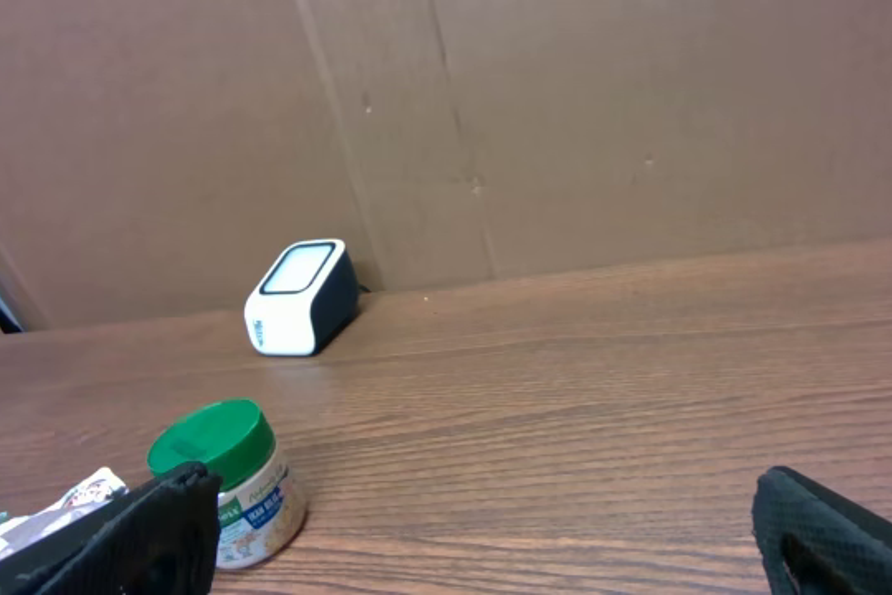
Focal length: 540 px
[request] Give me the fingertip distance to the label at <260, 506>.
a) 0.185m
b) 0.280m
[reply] b)
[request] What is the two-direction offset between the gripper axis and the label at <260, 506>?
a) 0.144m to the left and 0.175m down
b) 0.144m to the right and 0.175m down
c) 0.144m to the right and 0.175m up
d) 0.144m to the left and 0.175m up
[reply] a)
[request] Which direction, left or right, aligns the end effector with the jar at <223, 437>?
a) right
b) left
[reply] b)
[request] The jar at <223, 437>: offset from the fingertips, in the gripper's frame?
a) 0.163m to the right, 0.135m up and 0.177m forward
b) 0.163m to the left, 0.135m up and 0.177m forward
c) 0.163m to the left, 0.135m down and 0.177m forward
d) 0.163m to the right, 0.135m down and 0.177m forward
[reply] c)
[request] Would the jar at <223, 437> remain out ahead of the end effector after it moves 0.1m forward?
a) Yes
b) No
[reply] a)
